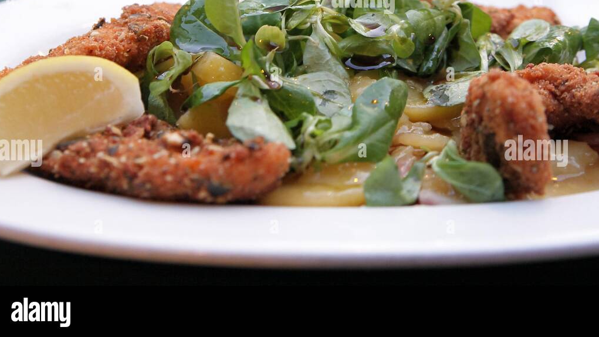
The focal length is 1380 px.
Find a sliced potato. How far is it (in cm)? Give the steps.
Position in the image: (322, 188)
Edges: (260, 199), (373, 168)
Size in pixels = √((373 - 260)² + (199 - 168)²) = 117 px
True size ≈ 4.0 cm
Depth = focal length · true size / size in pixels = 1380 · 4.0 / 117 = 47.2 cm
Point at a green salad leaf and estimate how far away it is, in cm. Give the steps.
Position in the image: (368, 124)
Edges: (335, 162), (403, 82)
Size in pixels = √((403 - 335)² + (162 - 82)²) = 105 px
True size ≈ 3.6 cm
Depth = focal length · true size / size in pixels = 1380 · 3.6 / 105 = 47.3 cm
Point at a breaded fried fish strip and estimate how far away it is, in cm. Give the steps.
Position in the image: (167, 163)
Edges: (32, 168), (286, 170)
Size in pixels = √((286 - 32)² + (170 - 168)²) = 254 px
True size ≈ 8.3 cm
Depth = focal length · true size / size in pixels = 1380 · 8.3 / 254 = 45.1 cm
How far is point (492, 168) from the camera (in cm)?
45.4
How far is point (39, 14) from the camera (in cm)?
55.8
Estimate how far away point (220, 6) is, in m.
0.506
